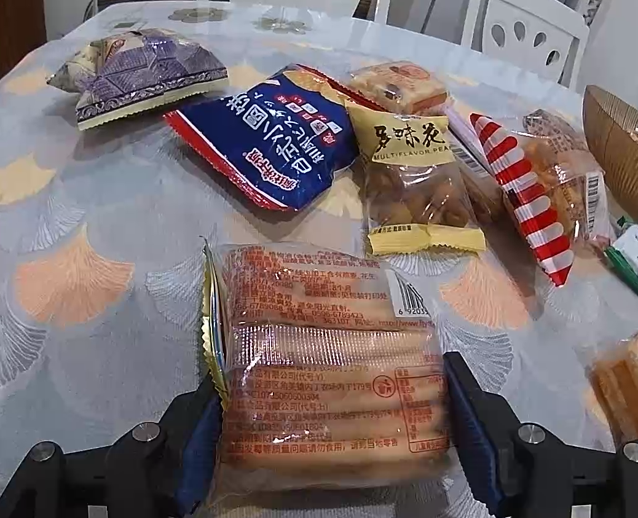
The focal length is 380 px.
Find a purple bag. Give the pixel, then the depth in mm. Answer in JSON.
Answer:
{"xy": [137, 75], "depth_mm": 172}

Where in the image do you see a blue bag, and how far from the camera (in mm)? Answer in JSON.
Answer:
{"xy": [271, 139], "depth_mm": 176}

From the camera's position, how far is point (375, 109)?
8.44 inches

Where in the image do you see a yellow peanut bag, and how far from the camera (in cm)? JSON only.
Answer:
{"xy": [415, 180], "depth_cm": 17.6}

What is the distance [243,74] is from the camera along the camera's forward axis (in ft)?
0.879

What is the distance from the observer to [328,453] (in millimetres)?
84

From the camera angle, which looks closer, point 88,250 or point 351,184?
point 88,250

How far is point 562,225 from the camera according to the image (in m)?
0.160

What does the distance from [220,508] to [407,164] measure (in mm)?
165

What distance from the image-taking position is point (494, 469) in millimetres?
65

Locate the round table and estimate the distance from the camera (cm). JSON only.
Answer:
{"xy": [32, 231], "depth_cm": 14.0}

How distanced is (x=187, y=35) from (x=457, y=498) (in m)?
0.433

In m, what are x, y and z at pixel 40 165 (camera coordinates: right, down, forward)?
(-0.159, -0.053, 0.168)

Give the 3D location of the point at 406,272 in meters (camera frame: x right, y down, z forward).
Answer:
(0.040, 0.006, 0.169)

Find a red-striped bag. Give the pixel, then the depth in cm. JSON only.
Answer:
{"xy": [530, 193], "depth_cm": 16.8}

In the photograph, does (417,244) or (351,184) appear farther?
(351,184)

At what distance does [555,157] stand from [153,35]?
23.5cm

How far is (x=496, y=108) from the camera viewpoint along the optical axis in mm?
333

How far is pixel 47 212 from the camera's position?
14.9 centimetres

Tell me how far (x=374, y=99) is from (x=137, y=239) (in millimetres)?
171

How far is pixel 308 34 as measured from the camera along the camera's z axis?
0.403m

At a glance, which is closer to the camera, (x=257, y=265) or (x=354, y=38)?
(x=257, y=265)
